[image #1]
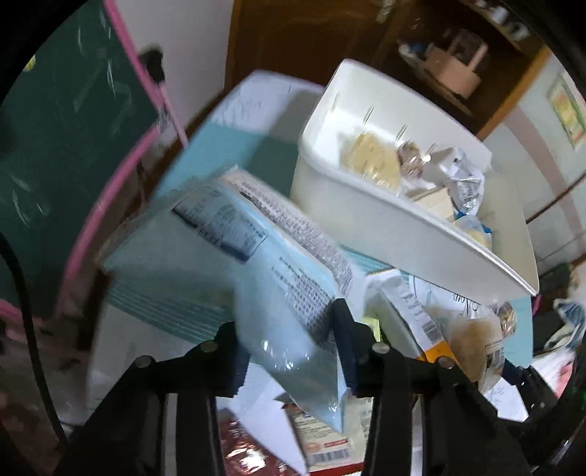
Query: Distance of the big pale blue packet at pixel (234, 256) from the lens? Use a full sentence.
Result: The big pale blue packet at pixel (234, 256) is at a depth of 97 mm.
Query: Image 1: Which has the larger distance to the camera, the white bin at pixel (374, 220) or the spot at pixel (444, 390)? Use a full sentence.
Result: Of the two, the white bin at pixel (374, 220) and the spot at pixel (444, 390), the farther is the white bin at pixel (374, 220).
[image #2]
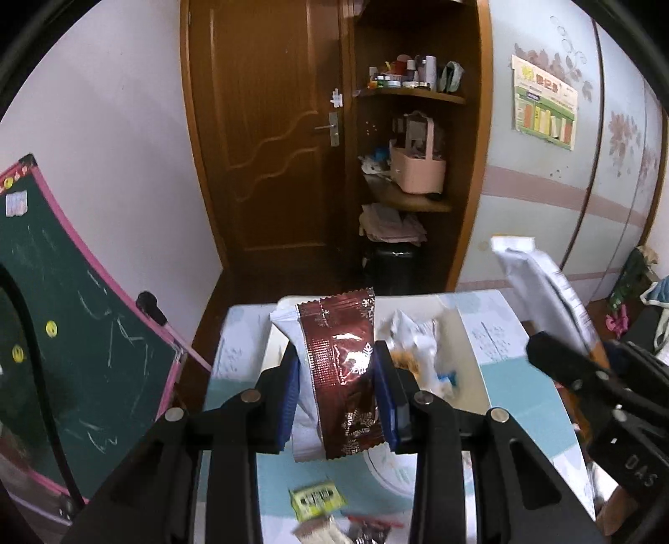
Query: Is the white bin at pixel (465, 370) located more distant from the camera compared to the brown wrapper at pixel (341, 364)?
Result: Yes
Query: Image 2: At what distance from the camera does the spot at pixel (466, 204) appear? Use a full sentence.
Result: The range from the camera to the spot at pixel (466, 204) is 780 mm.
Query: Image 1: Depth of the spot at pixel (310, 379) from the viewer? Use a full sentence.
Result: Looking through the camera, the spot at pixel (310, 379) is about 90 mm away.
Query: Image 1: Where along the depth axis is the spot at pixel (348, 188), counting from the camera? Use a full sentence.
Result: The camera sees the spot at pixel (348, 188) at a depth of 123 mm.
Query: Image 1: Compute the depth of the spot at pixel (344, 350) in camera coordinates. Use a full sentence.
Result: The spot at pixel (344, 350) lies at roughly 85 mm from the camera.
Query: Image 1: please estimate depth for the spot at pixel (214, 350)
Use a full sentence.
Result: From where the picture was taken, the spot at pixel (214, 350) is about 74 mm away.
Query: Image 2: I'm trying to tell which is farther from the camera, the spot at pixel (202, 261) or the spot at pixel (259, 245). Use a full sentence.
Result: Of the spot at pixel (202, 261) and the spot at pixel (259, 245), the one farther from the camera is the spot at pixel (259, 245).
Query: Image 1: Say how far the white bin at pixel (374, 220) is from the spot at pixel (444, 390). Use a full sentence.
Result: Measured point to point, the white bin at pixel (374, 220) and the spot at pixel (444, 390) are 114 mm apart.
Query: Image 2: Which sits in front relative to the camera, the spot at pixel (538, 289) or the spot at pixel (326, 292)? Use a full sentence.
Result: The nearer to the camera, of the spot at pixel (538, 289) and the spot at pixel (326, 292), is the spot at pixel (538, 289).
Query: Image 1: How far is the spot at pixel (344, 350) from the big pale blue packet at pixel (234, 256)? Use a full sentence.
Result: The real-world distance between the spot at pixel (344, 350) and the big pale blue packet at pixel (234, 256) is approximately 62 mm.
